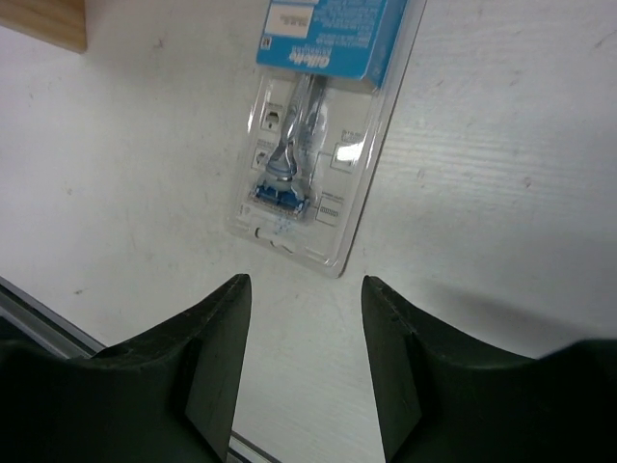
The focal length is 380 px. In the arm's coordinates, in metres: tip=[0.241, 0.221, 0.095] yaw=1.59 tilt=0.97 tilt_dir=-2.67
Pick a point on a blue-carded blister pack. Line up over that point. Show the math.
Blue-carded blister pack: pixel (333, 57)
Spot straight below the gripper: (383, 258)
Offset right in the image ≈ -0.023 m
Offset up in the image ≈ 0.115 m
Image right, in the arm's axes = (cos(yaw), sin(yaw)) = (cos(1.59), sin(1.59)) = (-0.019, 1.000)
Image up, in the arm's axes = (-sin(yaw), cos(yaw)) = (-1.000, -0.019)
Move = offset right × image right + offset up × image up = -0.023 × (-0.019, 1.000) + 0.115 × (-1.000, -0.019) = (-0.115, -0.025) m
New position = tip + move = (0.241, 0.221) + (-0.115, -0.025) = (0.126, 0.196) m
Length of the move = √((-0.115)² + (-0.025)²) = 0.118 m
Lined up already (within 0.02 m)? 0.118 ≥ 0.02, so no
